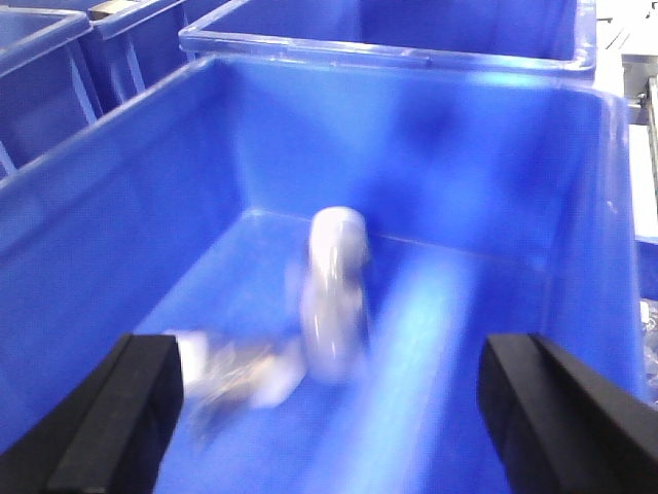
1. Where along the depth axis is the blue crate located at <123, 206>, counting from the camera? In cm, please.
34.6 centimetres.
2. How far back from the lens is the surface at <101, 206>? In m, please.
0.325 metres.
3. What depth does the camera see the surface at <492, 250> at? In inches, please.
17.0 inches.
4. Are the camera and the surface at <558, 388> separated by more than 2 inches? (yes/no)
Yes.
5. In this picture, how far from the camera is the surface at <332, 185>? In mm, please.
445 millimetres.
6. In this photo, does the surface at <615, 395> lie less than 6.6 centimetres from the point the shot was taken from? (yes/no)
No.
